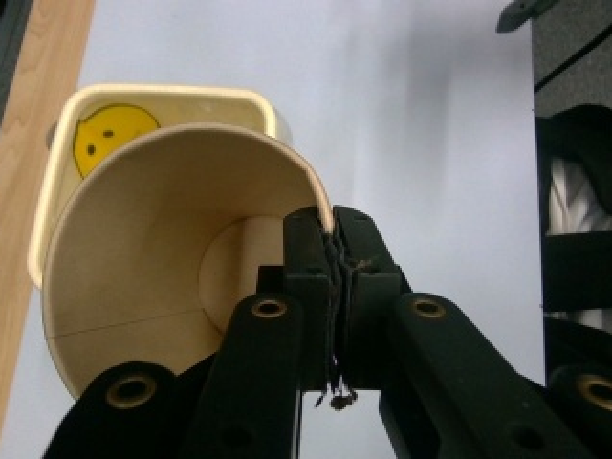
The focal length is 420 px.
**Question:** Camera distance of the point at [264, 410]?
**Answer:** About 2.1in.

**Question:** Which one is farther, camera-wise: the point at [238, 92] or the point at [259, 199]?
**Answer:** The point at [238, 92].

**Question:** Is the point at [213, 312] located more distant from the camera compared to the point at [393, 96]? True or false?
**Answer:** False.

**Question:** Distance from the point at [393, 96] to the point at [431, 318]?
**Answer:** About 16.3in.

**Question:** How much distance separates the camera from the point at [33, 150]?
**Answer:** About 18.5in.

**Question:** the camera and the point at [431, 318] more than 6in apart? True or false?
**Answer:** False.

